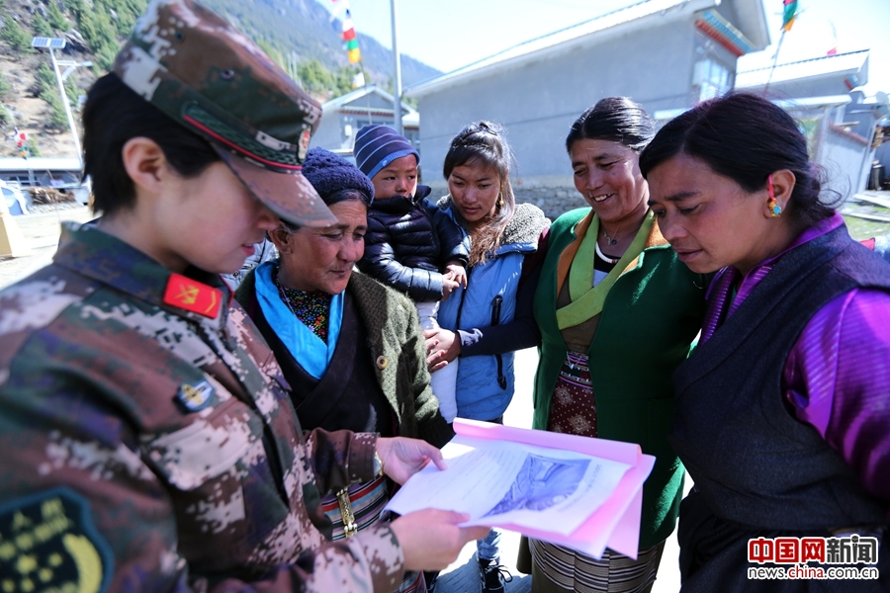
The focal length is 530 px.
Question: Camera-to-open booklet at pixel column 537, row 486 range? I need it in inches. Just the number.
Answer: 25.6

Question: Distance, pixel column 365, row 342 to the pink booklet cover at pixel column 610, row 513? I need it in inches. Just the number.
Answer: 16.7

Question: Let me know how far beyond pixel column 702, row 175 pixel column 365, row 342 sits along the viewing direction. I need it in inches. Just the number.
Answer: 4.3

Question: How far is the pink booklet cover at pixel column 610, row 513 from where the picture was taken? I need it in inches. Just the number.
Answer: 23.4

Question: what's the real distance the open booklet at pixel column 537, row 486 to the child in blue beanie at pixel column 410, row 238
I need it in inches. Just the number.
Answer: 23.8

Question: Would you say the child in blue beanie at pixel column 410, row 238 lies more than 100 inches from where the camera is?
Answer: No.

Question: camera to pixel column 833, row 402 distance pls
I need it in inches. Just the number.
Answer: 23.9

